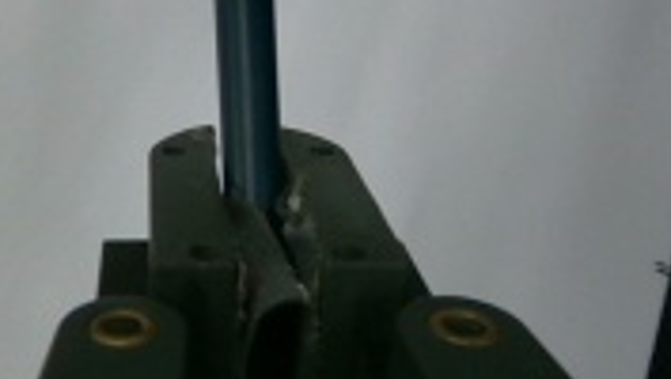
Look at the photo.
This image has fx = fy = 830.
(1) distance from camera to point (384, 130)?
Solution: 22.3 cm
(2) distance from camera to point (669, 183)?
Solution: 22.5 cm
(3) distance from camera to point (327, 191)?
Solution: 9.6 cm
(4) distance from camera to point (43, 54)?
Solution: 22.3 cm
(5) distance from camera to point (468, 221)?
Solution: 21.6 cm
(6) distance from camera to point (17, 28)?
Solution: 22.6 cm
